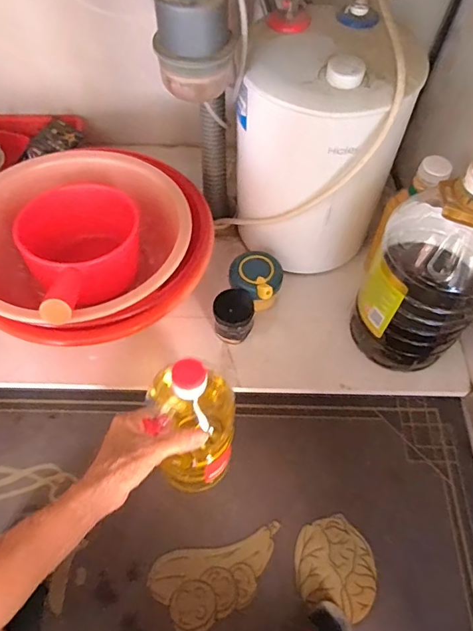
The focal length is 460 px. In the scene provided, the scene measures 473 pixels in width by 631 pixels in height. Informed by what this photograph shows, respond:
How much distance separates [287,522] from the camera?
69.4cm

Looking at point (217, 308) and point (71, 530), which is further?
point (217, 308)

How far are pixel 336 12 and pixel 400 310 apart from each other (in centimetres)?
42.1

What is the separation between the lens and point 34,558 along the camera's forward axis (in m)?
0.371

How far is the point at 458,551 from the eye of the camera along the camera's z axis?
667 millimetres

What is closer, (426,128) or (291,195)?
(291,195)

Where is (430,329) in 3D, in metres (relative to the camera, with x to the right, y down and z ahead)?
(0.264, 0.019, 0.634)

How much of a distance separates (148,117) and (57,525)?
886 millimetres

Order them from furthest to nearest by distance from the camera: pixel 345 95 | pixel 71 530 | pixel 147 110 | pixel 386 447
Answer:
pixel 147 110, pixel 386 447, pixel 345 95, pixel 71 530

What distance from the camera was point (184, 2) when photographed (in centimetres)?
44.0

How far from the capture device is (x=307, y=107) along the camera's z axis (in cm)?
55.3

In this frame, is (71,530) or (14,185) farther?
(14,185)

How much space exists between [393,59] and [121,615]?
0.802 meters

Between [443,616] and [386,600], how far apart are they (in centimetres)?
7.5

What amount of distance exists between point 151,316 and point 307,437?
31.9cm

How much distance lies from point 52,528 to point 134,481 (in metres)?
0.077

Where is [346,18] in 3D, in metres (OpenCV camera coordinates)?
(0.149, -0.401, 0.628)

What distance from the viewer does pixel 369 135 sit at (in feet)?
1.861

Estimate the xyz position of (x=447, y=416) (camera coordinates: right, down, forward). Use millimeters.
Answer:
(351, 169, 774)

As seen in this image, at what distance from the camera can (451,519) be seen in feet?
2.257

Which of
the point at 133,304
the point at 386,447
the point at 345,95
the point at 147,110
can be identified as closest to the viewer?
the point at 345,95

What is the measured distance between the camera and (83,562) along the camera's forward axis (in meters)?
0.666

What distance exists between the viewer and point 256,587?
654 millimetres
